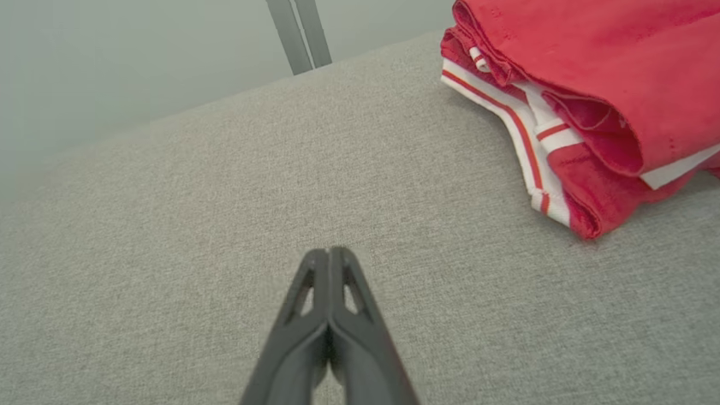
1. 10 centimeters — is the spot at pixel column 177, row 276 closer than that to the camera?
No
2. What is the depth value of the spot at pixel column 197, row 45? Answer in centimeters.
Measured from the camera, the spot at pixel column 197, row 45 is 71.9 centimeters away.
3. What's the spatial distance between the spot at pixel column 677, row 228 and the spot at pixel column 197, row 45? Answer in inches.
The distance from the spot at pixel column 677, row 228 to the spot at pixel column 197, row 45 is 28.6 inches.
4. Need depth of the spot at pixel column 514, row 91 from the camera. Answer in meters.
The spot at pixel column 514, row 91 lies at roughly 0.261 meters from the camera.
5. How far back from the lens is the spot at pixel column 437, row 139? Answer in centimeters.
From the viewpoint of this photo, the spot at pixel column 437, row 139 is 29.0 centimeters away.
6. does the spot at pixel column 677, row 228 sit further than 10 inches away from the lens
No
